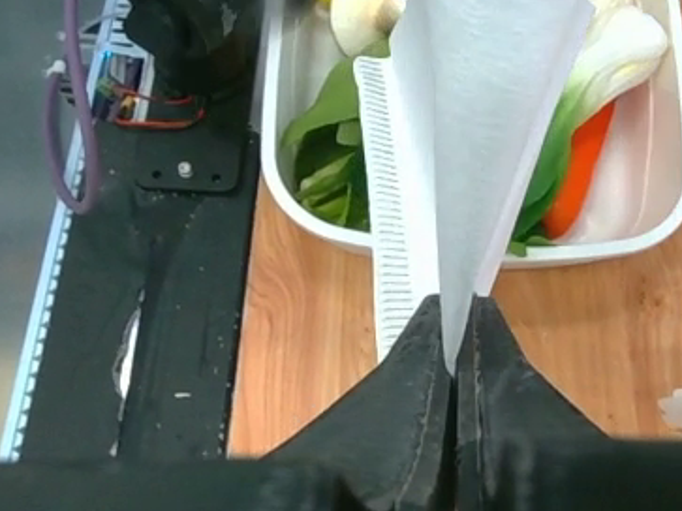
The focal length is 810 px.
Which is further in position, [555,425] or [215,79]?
[215,79]

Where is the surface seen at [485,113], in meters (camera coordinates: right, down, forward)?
(0.026, -0.026, 0.143)

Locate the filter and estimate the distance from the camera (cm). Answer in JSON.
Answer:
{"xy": [478, 96], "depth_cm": 14.3}

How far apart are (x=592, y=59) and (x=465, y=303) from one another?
42.8 cm

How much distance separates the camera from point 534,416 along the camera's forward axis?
88 mm

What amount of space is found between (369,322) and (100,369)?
16.9 centimetres

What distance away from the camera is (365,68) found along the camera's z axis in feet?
0.63

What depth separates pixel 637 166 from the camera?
55.2 centimetres

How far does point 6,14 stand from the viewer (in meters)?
0.64

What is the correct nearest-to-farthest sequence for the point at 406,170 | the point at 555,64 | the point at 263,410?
the point at 555,64, the point at 406,170, the point at 263,410

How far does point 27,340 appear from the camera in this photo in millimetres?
539

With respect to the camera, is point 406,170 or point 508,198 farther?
point 406,170

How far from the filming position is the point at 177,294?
54.8 centimetres

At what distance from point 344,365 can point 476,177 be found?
39.5 centimetres

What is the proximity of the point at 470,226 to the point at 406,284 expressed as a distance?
25mm

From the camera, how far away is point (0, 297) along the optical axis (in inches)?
21.67

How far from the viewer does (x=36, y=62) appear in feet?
2.03

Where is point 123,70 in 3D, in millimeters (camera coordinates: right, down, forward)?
(-158, -137, 617)
